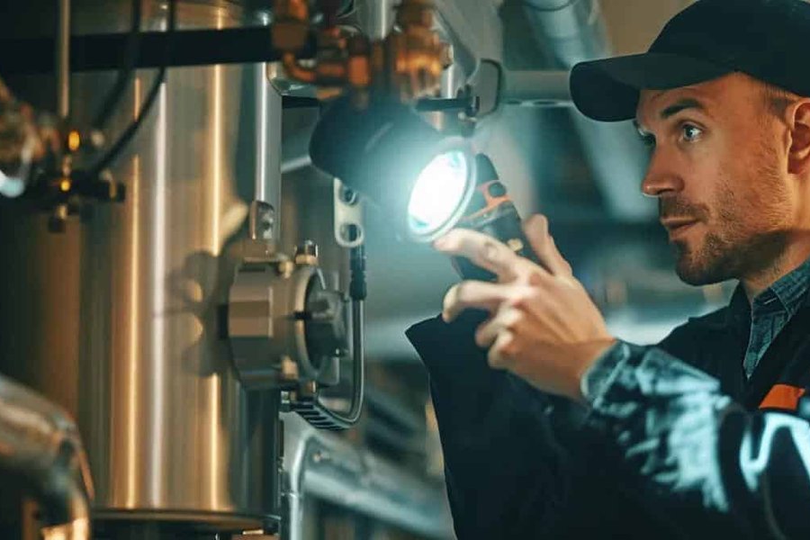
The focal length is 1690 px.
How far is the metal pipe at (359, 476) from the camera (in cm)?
326.2
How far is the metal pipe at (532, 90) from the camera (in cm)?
213.5
